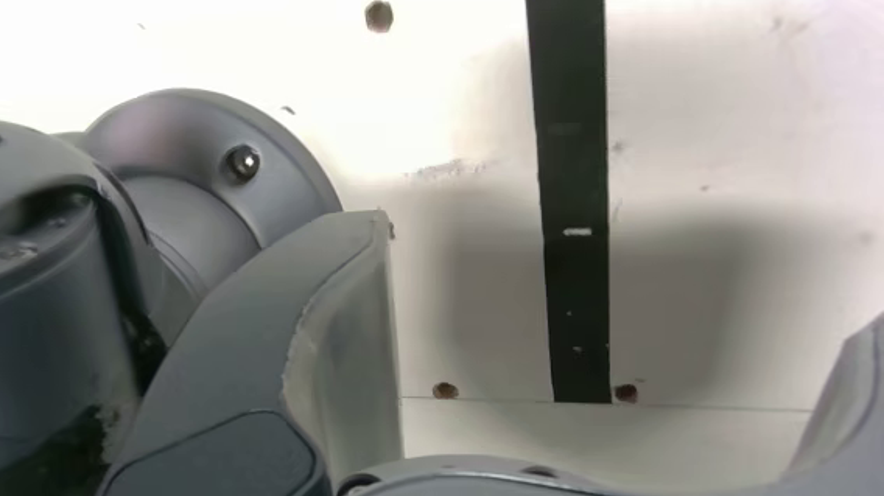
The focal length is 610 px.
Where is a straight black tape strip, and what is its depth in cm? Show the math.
Position in the image: (570, 179)
Edges: (539, 171), (608, 169)
Size in the image = sqrt((608 - 539)^2 + (171 - 169)^2) = 69 px
Physical size: about 2.0 cm
Distance = focal length * physical size / size in the image = 610 * 2.0 / 69 = 17.7 cm
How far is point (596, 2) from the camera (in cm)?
15.8
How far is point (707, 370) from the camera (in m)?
0.202
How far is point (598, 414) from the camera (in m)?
0.221
